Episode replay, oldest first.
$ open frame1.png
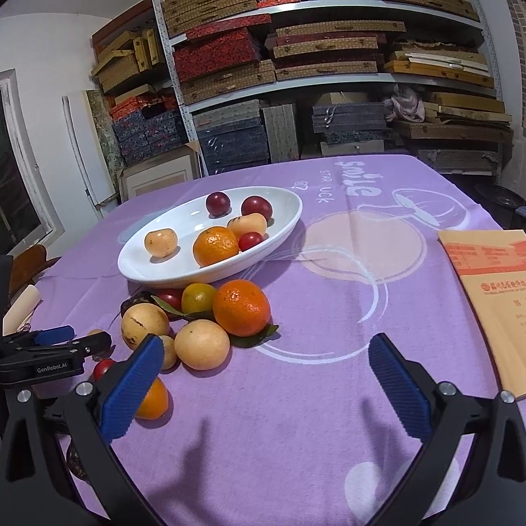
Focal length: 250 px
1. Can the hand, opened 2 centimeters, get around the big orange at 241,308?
no
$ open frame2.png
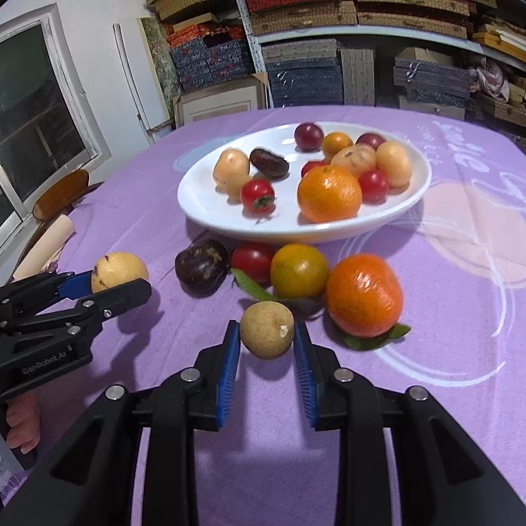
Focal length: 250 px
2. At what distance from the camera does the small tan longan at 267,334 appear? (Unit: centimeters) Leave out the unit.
11.1
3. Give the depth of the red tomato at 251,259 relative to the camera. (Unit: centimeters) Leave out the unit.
16.6
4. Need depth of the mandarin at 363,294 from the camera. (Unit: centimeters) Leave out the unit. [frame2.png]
11.7
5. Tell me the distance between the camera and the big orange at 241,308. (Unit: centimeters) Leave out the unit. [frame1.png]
18.4
